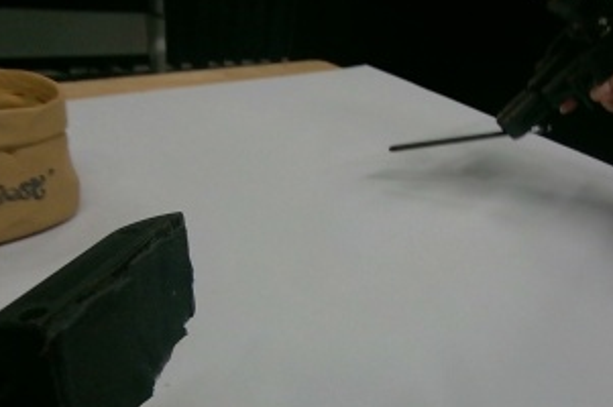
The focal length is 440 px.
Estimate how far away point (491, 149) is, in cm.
54.5
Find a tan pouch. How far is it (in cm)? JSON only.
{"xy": [5, 171], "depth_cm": 22.7}
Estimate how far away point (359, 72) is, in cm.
72.1
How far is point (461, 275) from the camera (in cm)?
31.3
